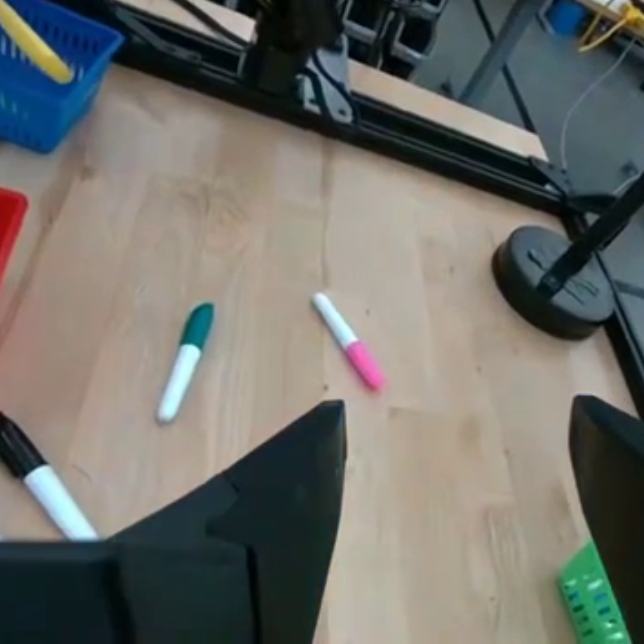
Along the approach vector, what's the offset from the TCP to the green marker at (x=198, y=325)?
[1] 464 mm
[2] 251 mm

[2]

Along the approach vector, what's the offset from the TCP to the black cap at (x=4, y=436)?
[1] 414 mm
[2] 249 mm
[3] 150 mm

[3]

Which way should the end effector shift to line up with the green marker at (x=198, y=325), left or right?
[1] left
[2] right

[1]

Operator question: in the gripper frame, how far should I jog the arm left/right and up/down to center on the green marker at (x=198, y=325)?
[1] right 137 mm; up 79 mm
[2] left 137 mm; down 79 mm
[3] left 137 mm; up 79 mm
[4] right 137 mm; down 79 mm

[2]

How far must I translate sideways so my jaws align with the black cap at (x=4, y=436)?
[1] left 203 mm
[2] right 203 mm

[1]

